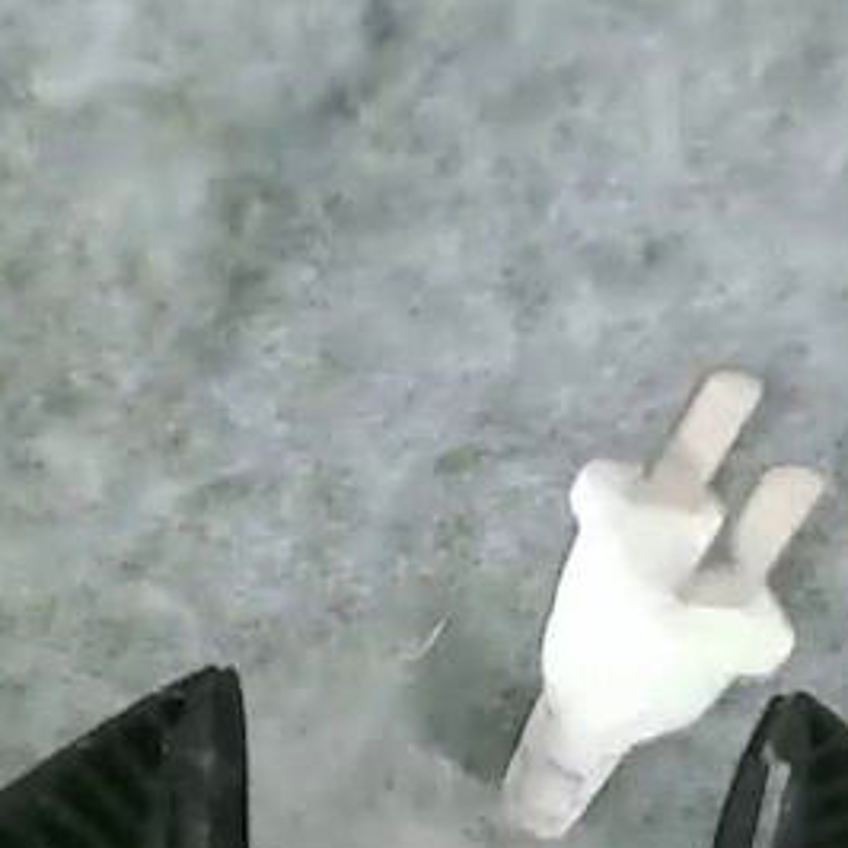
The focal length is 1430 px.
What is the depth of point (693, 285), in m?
0.131
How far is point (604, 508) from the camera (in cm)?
14.0
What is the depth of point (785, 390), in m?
0.134
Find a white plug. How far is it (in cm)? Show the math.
Location: (655, 613)
Edges: (560, 587), (790, 639)
Apparent size = √((790 - 560)² + (639 - 587)²) = 236 px
Real size ≈ 2.3 cm
Depth = focal length × real size / apparent size = 1430 × 2.3 / 236 = 13.9 cm
